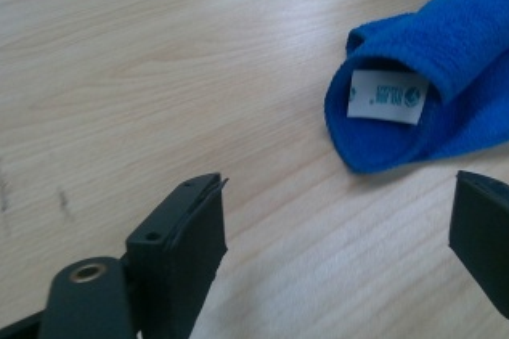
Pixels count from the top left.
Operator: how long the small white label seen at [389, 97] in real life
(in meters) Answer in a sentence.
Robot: Taking its longest dimension, the small white label seen at [389, 97] measures about 0.030 m.
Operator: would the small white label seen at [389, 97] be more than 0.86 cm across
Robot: Yes
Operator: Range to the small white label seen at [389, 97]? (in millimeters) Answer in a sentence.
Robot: In this image, the depth of the small white label seen at [389, 97] is roughly 146 mm.
